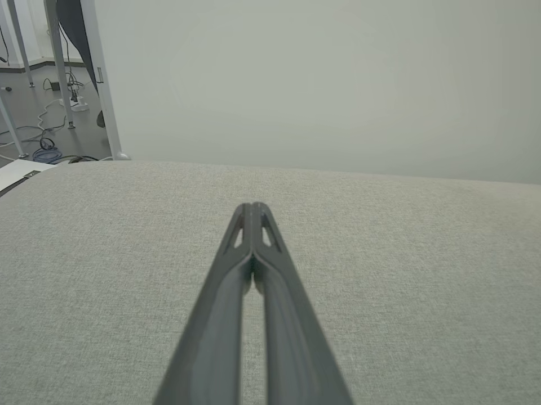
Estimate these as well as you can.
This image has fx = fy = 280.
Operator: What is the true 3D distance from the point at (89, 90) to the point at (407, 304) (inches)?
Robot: 92.5
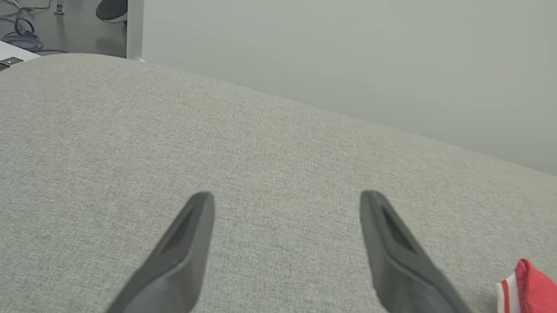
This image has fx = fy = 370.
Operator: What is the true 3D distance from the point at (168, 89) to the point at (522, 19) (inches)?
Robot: 22.4
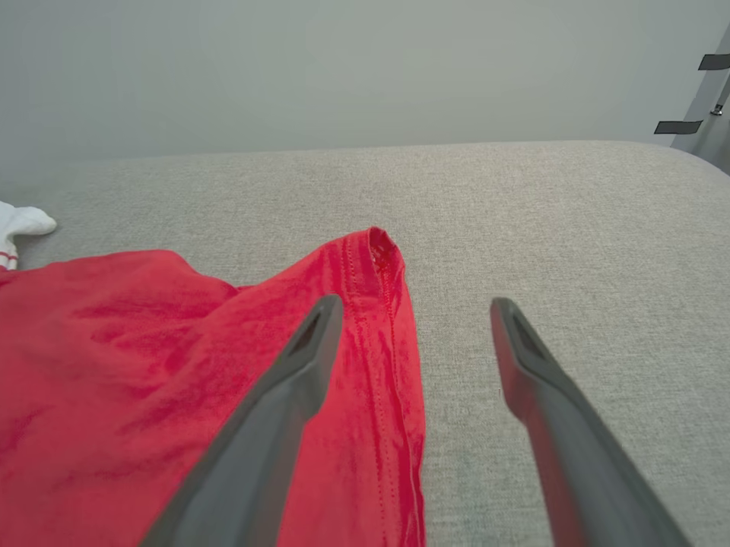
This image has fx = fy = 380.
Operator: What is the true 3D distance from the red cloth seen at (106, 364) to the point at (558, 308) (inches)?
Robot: 8.9
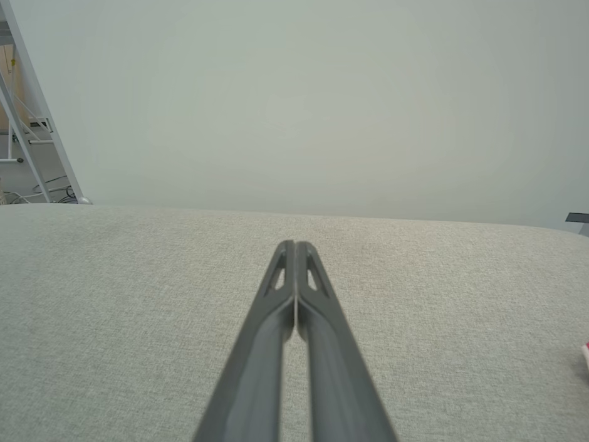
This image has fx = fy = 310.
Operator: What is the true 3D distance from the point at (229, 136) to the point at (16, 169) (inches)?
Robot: 82.1
